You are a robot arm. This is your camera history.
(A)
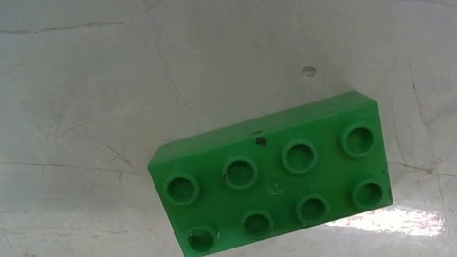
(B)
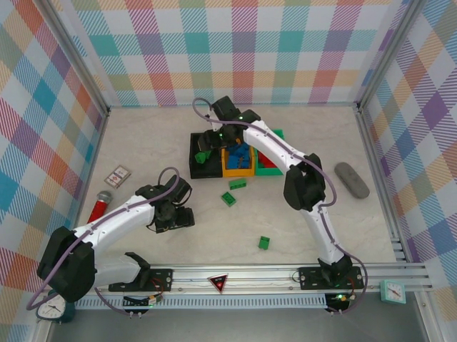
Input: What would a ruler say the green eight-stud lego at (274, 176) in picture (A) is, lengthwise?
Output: 0.062 m, roughly.
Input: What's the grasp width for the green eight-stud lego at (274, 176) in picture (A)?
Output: Probably around 0.034 m.
